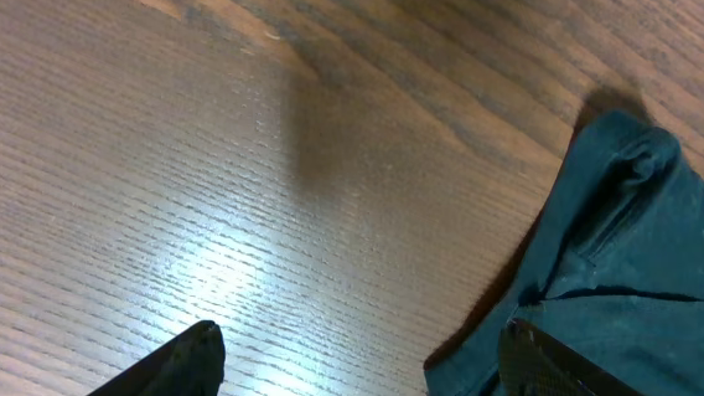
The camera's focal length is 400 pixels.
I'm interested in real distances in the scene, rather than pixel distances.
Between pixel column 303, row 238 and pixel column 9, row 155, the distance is 13 cm.
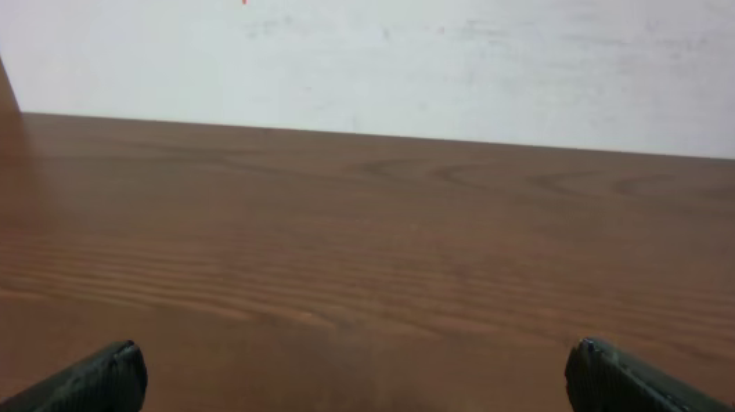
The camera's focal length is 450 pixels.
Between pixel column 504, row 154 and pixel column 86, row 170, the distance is 50 cm.
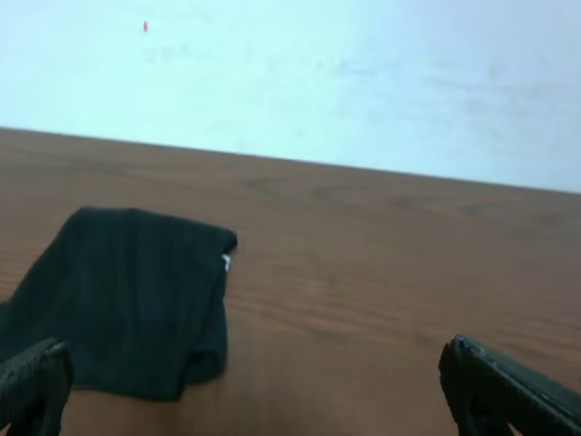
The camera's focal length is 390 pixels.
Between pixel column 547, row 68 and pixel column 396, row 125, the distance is 20 cm.
